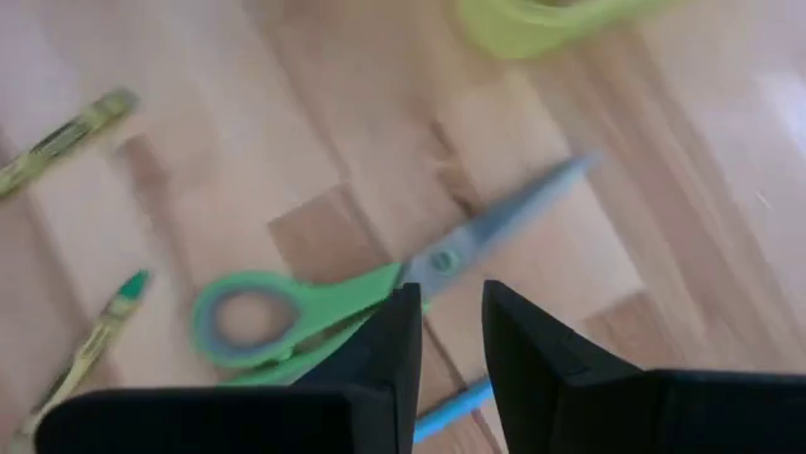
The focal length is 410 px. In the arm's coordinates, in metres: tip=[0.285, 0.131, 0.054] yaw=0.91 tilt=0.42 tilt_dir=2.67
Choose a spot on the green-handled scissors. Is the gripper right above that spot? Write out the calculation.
Green-handled scissors: pixel (325, 304)
Spot straight below the gripper: (448, 281)
Offset right in the picture ≈ -0.051 m
Offset up in the picture ≈ -0.009 m
Picture right, in the arm's axes = (cos(yaw), sin(yaw)) = (cos(0.91), sin(0.91)) = (0.614, 0.790)
Picture up, in the arm's axes = (-sin(yaw), cos(yaw)) = (-0.790, 0.614)
Move = offset right * picture right + offset up * picture up = -0.051 * (0.614, 0.790) + (-0.009) * (-0.790, 0.614) = (-0.024, -0.046) m
Goal = tip + move = (0.285, 0.131) + (-0.024, -0.046) = (0.261, 0.085) m
Distance to move = sqrt((-0.024)^2 + (-0.046)^2) = 0.052 m
Lined up (within 0.02 m)? 0.052 >= 0.02, so no
